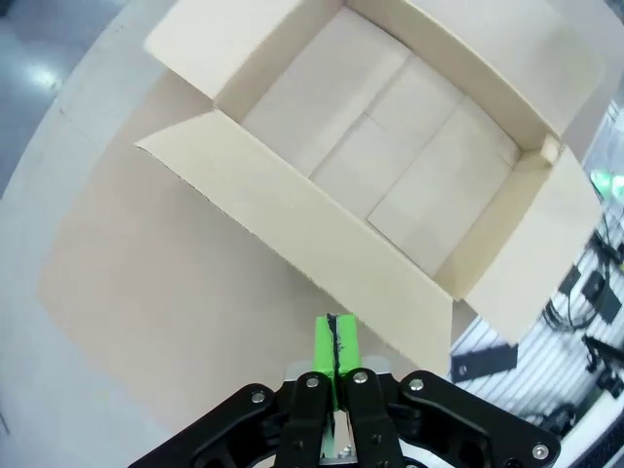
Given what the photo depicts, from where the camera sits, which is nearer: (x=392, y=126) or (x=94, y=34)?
(x=392, y=126)

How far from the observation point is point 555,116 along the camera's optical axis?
1.151 feet

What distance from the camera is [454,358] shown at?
621mm

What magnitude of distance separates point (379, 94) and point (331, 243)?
261 mm

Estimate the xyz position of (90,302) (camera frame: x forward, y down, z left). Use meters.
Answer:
(0.500, 0.106, 0.364)

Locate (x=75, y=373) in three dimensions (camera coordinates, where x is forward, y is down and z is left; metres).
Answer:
(1.271, 0.616, 1.065)

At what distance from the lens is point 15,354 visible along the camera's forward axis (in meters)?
1.290

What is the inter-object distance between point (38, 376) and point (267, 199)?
70.79 inches

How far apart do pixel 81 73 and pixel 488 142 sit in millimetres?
1586

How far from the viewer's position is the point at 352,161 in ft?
1.528

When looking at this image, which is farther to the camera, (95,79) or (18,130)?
(18,130)

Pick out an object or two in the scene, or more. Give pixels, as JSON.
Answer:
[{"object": "floor", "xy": [39, 73]}]

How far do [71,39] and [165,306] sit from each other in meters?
1.709

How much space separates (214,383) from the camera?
1.643ft

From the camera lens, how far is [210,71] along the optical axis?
35.3 cm

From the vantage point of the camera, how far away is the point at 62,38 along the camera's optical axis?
4.252 feet

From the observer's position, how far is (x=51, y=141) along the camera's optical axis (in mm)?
1228
